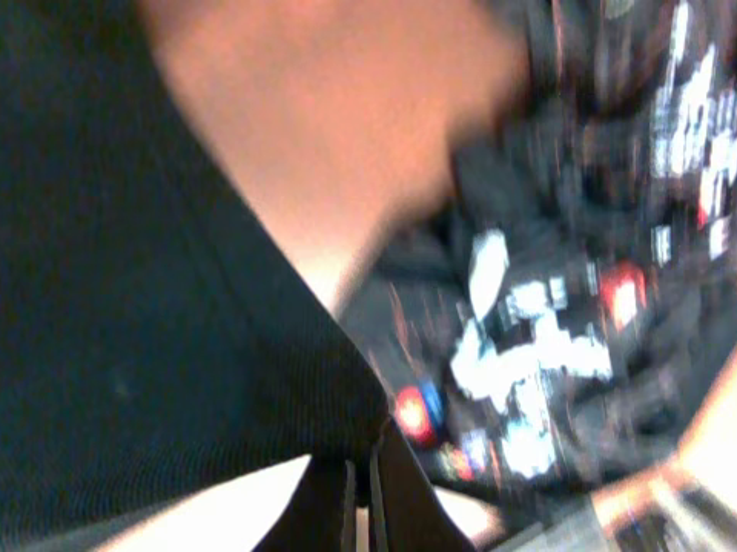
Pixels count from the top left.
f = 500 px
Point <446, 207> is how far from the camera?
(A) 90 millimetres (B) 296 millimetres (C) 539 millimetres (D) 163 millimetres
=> B
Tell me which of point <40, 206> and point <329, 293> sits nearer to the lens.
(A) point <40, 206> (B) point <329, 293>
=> A
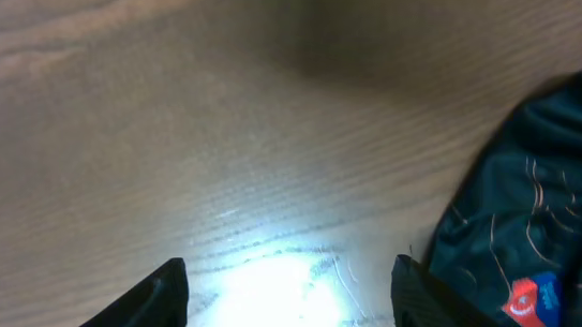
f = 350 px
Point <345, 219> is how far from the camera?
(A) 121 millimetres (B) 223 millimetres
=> B
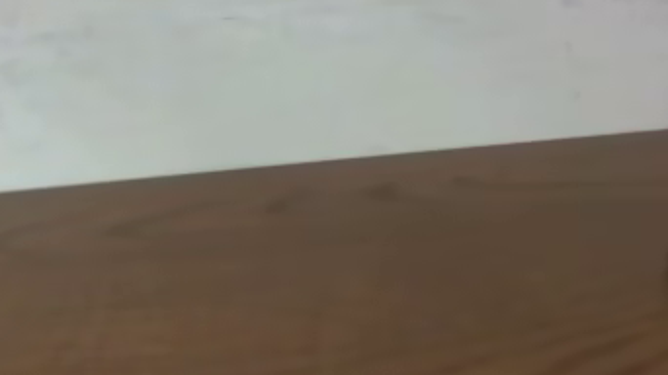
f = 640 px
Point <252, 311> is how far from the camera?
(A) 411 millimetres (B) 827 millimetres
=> A
